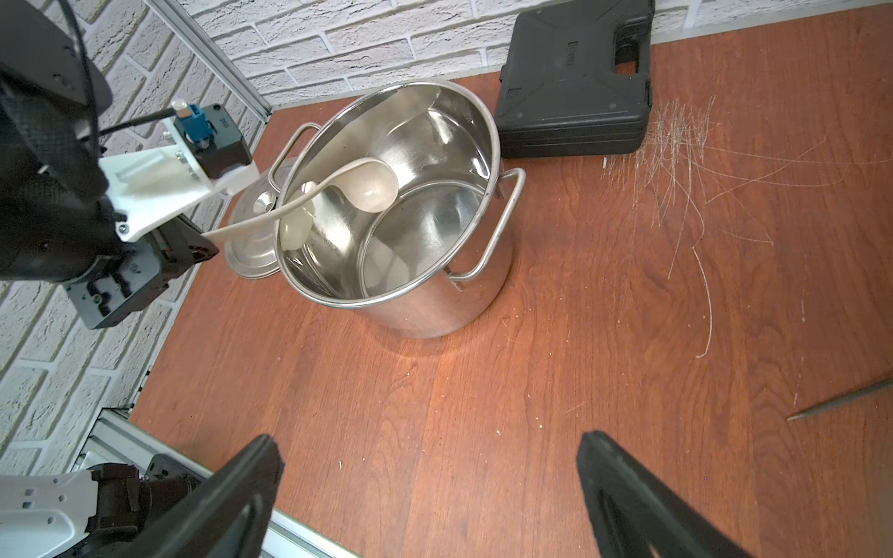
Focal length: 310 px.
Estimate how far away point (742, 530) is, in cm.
26.1
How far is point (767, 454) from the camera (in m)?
0.273
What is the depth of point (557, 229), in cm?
41.2
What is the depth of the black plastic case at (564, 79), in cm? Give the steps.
Actual size ≈ 18.9 cm
Edge pixels: (500, 79), (649, 79)
Size in pixels = 649 - 500 = 149 px
Depth = focal length × actual size / size in pixels = 310 × 18.9 / 149 = 39.3 cm
